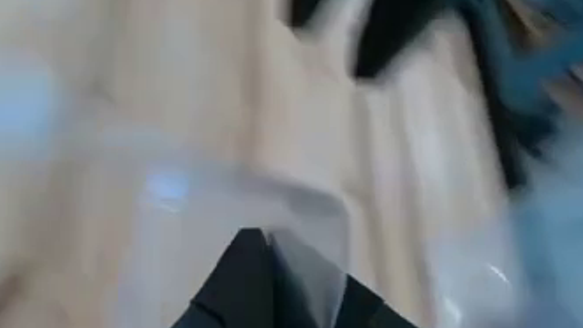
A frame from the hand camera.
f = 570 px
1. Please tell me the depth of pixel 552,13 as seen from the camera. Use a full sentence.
Pixel 552,13 lies at roughly 73.5 inches from the camera.
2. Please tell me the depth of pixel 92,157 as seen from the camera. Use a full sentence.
Pixel 92,157 lies at roughly 11.4 inches from the camera.
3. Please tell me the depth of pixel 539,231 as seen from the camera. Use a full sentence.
Pixel 539,231 lies at roughly 15.7 inches from the camera.
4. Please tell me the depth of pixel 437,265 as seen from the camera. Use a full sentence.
Pixel 437,265 lies at roughly 17.8 inches from the camera.
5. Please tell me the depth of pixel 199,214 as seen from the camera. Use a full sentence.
Pixel 199,214 lies at roughly 12.7 inches from the camera.
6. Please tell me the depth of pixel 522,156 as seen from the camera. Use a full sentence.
Pixel 522,156 lies at roughly 23.6 inches from the camera.
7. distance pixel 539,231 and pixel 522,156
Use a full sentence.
Pixel 522,156 lies at a distance from pixel 539,231 of about 8.6 inches.
